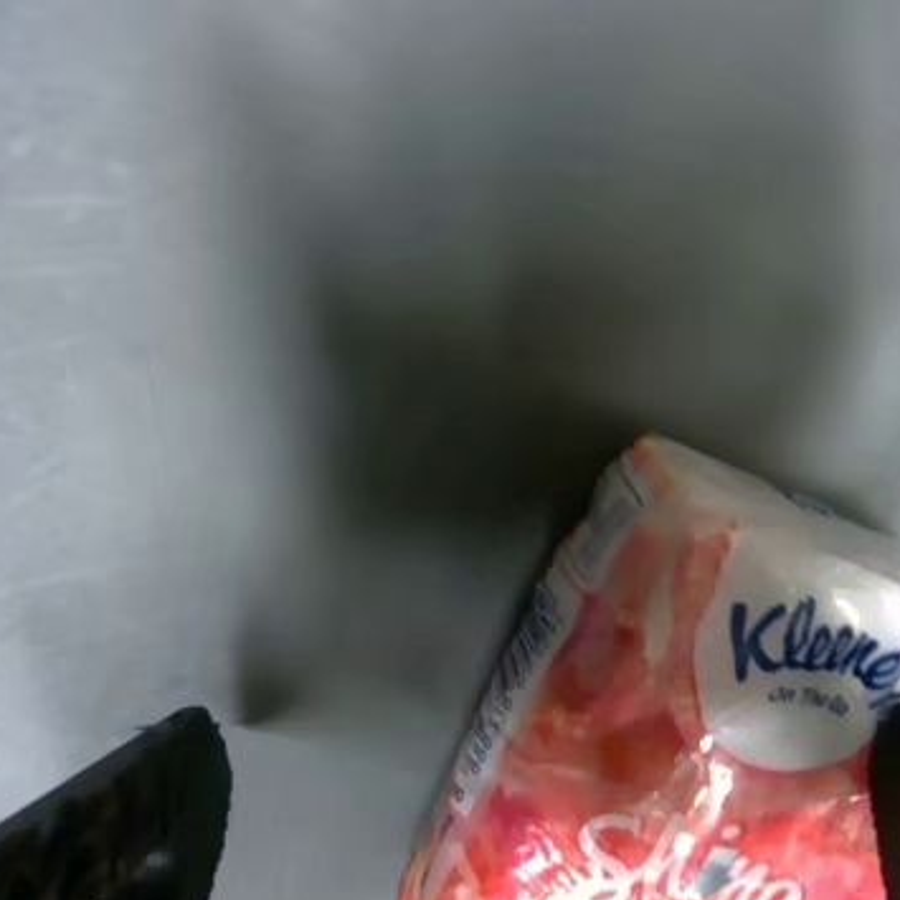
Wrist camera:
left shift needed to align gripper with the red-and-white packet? no
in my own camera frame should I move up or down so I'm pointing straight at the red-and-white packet up
